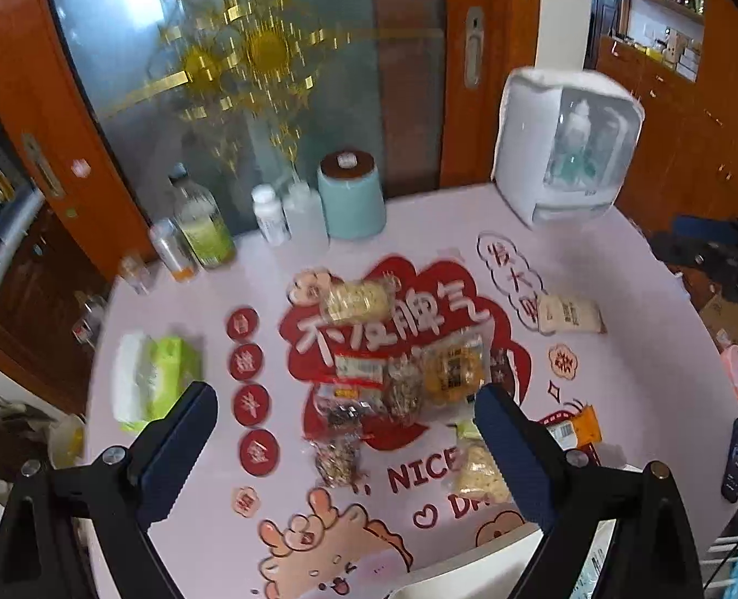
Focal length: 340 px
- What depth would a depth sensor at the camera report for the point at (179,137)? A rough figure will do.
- About 0.45 m from the camera.
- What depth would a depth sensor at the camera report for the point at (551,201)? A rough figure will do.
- About 0.51 m from the camera.
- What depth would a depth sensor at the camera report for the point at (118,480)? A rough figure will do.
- About 0.06 m from the camera.
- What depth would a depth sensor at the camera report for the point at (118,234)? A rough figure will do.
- About 0.51 m from the camera.
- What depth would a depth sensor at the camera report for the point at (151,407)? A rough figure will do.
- About 0.34 m from the camera.
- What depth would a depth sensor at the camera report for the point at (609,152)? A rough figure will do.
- About 0.46 m from the camera.
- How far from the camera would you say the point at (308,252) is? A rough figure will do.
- 0.57 m from the camera.
